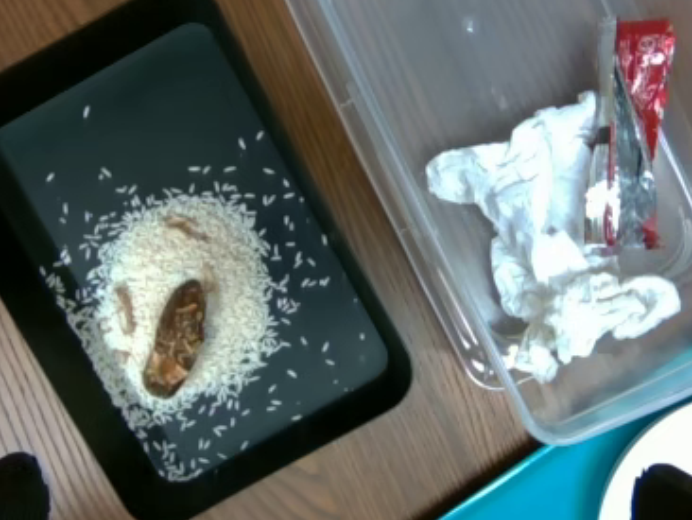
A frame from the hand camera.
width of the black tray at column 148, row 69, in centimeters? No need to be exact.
about 19 centimeters
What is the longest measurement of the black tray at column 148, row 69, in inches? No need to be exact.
about 11 inches
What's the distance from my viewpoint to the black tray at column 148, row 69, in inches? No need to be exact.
about 14 inches
